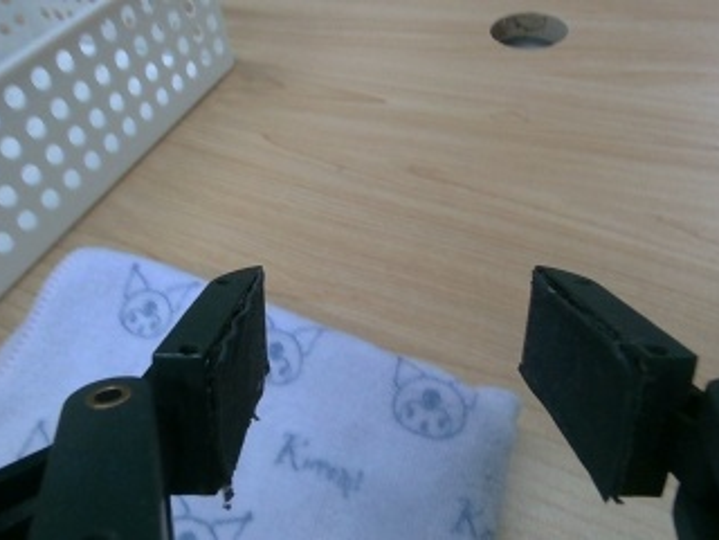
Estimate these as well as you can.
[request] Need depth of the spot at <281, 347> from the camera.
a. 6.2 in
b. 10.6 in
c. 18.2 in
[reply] a
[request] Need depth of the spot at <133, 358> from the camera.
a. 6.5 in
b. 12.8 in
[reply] a
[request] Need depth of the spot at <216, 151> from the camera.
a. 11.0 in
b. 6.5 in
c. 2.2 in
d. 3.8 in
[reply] a
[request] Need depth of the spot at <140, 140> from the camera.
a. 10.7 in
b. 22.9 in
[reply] a
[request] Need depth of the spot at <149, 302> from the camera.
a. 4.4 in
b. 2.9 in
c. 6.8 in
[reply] c
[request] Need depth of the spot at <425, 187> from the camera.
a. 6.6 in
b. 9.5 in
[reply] b
